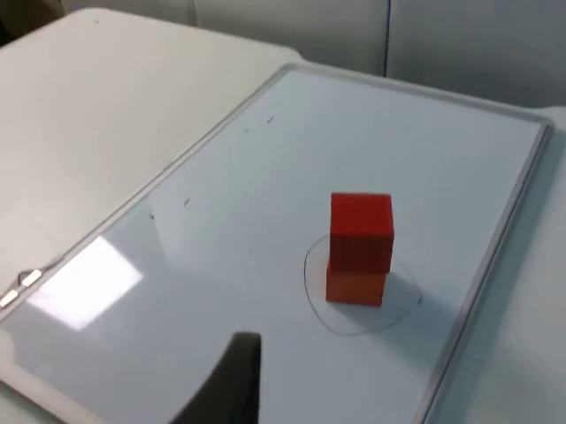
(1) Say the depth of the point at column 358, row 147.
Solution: 66.2 cm.
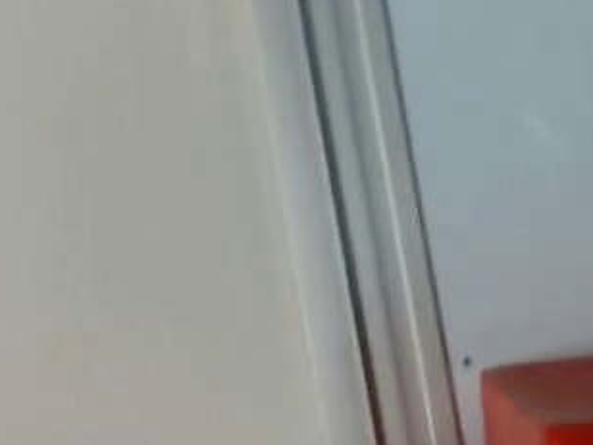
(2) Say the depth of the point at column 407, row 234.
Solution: 15.6 cm.
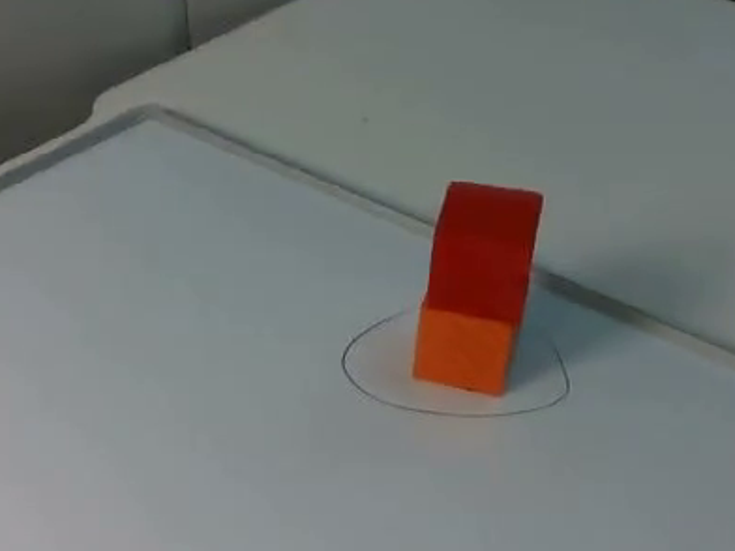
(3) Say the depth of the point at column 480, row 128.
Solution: 87.2 cm.
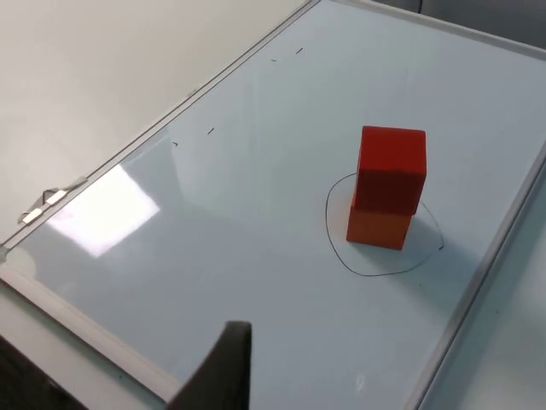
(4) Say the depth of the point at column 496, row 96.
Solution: 59.9 cm.
